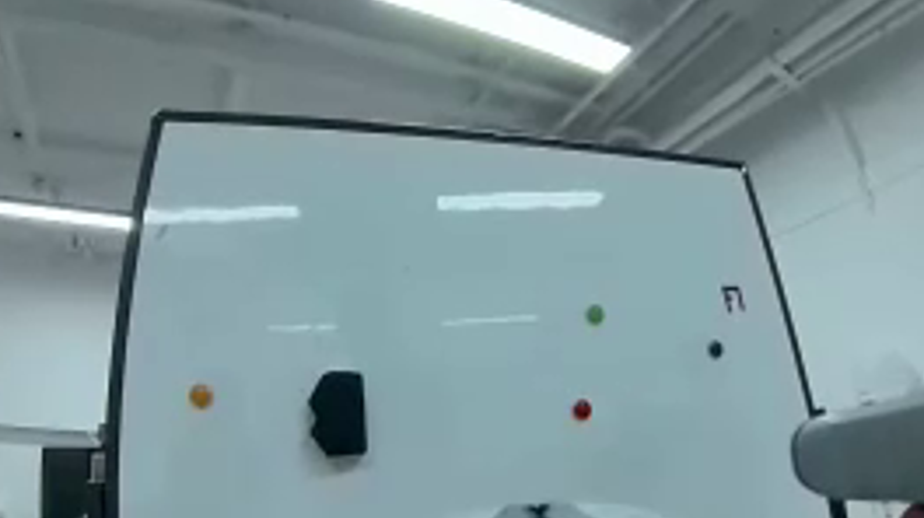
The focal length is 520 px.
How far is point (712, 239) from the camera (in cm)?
104.0
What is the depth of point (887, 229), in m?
2.589
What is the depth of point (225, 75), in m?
2.980
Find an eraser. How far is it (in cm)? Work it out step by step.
Location: (337, 418)
Endpoints: (337, 372), (337, 460)
Span in pixels = 460 − 372 = 88 px
True span ≈ 11.6 cm
Depth = focal length × true span / span in pixels = 520 × 11.6 / 88 = 68.5 cm
